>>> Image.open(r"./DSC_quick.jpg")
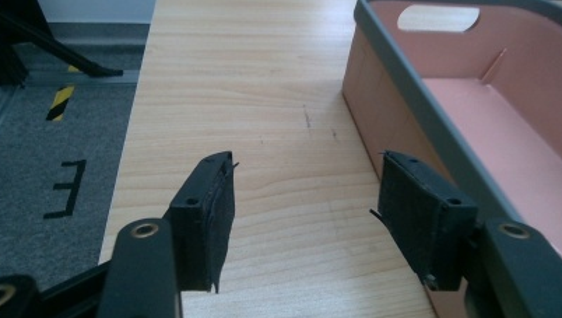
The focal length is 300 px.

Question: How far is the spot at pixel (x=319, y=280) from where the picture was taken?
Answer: 18.3 cm.

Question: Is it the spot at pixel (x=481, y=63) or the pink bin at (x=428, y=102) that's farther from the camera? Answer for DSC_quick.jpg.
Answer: The spot at pixel (x=481, y=63).

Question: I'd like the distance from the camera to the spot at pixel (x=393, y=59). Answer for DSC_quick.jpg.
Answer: 18.8 cm.

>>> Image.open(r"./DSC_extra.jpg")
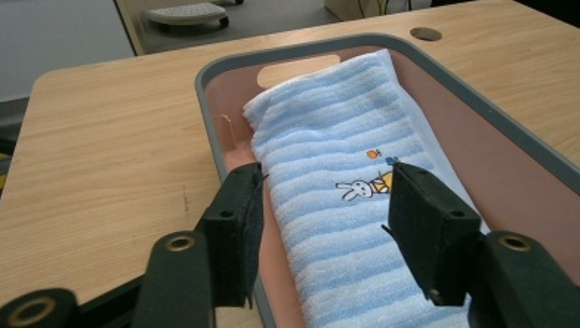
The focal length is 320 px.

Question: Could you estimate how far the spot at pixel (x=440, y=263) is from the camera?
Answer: 7.3 cm.

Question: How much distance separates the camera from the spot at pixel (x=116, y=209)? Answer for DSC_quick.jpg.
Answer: 19.9 cm.

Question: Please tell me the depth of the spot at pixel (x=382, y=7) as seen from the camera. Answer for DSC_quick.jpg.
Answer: 26.5 cm.

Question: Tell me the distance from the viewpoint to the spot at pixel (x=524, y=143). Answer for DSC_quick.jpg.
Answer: 27.7 cm.

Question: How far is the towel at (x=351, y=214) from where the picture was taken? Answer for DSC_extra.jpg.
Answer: 24.0 cm.

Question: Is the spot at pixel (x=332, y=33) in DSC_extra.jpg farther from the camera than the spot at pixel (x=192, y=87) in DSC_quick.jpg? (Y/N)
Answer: Y.

